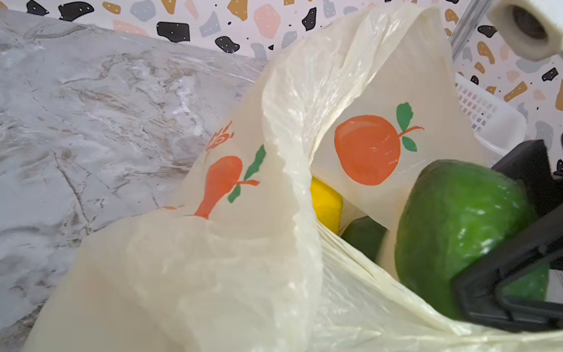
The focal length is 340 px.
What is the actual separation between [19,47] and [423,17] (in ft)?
1.577

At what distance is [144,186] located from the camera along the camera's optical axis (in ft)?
1.120

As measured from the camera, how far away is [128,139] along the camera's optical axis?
383mm

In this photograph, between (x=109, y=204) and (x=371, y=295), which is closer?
(x=371, y=295)

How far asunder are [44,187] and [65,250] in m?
0.068

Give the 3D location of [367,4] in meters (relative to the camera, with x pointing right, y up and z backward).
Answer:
(0.182, 0.336, -0.718)

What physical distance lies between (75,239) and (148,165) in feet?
0.346

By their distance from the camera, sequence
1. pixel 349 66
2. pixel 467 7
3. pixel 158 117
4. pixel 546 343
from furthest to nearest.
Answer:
pixel 467 7 → pixel 158 117 → pixel 349 66 → pixel 546 343

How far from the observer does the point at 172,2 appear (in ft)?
1.931

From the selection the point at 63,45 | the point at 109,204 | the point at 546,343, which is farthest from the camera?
the point at 63,45

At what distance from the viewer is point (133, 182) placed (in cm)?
34.1

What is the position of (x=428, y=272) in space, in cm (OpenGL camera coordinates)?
(5.9, -3.6, -13.4)

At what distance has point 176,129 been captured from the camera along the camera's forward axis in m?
0.423

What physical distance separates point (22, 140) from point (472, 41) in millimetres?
916

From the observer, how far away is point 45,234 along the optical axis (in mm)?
274

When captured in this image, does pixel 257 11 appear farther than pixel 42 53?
Yes

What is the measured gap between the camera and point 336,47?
0.153m

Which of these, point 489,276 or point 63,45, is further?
point 63,45

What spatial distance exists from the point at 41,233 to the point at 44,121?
140mm

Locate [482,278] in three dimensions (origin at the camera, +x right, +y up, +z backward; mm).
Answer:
(74, -35, -121)

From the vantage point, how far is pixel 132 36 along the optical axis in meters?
0.556

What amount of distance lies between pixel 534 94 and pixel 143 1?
79.1cm

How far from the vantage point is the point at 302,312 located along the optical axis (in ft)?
0.248
